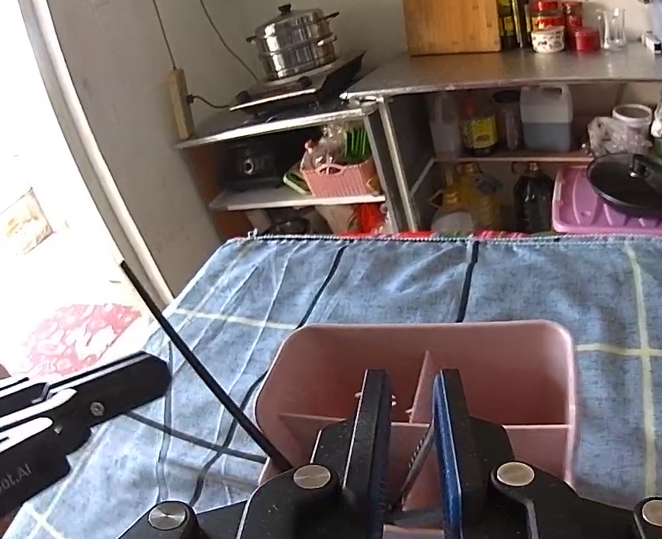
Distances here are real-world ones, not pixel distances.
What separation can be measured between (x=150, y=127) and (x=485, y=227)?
117.3 centimetres

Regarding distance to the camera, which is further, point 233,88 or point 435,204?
point 233,88

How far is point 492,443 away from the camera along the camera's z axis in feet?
0.29

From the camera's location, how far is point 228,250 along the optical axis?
66.5cm

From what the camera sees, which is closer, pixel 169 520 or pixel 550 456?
pixel 169 520

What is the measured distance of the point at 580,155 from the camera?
4.066 feet

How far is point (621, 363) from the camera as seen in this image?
0.32 metres

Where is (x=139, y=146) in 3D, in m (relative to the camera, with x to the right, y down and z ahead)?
(-0.629, -0.389, 1.397)

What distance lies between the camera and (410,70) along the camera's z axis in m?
1.25

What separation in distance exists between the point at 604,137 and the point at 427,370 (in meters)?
1.31

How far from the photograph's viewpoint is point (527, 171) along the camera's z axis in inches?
57.99

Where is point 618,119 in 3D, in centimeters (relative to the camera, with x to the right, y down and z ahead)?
(84.7, -45.8, 116.2)

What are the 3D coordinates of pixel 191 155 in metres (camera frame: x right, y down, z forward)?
(-0.498, -0.391, 1.561)

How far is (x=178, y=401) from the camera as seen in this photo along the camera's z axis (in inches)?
17.53

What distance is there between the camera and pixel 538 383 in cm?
21.5

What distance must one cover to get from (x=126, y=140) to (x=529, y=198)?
133.5cm

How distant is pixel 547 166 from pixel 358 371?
139.9 cm

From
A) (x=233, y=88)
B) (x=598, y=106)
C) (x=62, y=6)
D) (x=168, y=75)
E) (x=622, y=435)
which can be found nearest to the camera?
(x=622, y=435)

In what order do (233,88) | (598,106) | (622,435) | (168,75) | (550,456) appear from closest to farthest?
(550,456) < (622,435) < (598,106) < (168,75) < (233,88)

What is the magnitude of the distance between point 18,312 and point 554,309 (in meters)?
3.19

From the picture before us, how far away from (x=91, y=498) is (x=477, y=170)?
147.5cm

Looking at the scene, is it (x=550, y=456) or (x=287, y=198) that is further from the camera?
(x=287, y=198)

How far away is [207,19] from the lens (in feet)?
5.00
